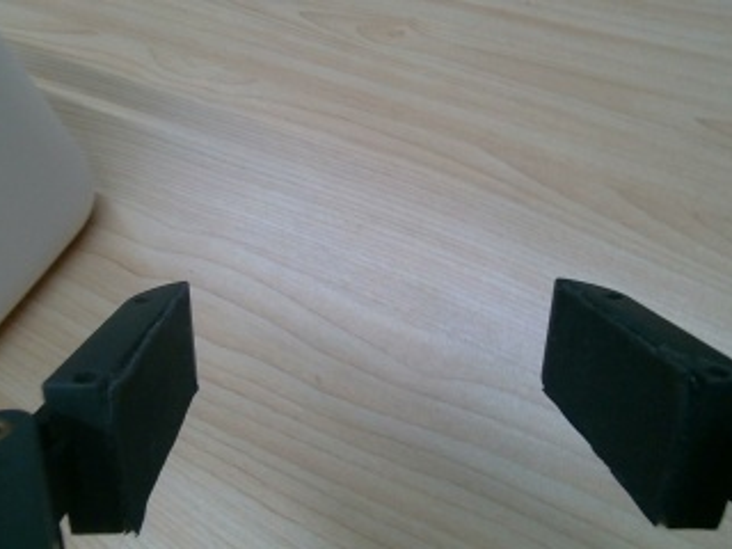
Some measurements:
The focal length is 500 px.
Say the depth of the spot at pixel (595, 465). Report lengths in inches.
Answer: 7.0 inches
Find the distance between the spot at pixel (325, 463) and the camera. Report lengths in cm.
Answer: 17.9 centimeters
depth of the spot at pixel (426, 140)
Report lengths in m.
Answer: 0.248 meters
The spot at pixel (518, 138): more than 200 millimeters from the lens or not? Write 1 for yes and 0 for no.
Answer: 1
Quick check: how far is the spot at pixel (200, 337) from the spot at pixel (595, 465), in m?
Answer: 0.156 meters
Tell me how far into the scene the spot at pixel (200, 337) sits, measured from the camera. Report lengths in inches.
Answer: 8.0 inches
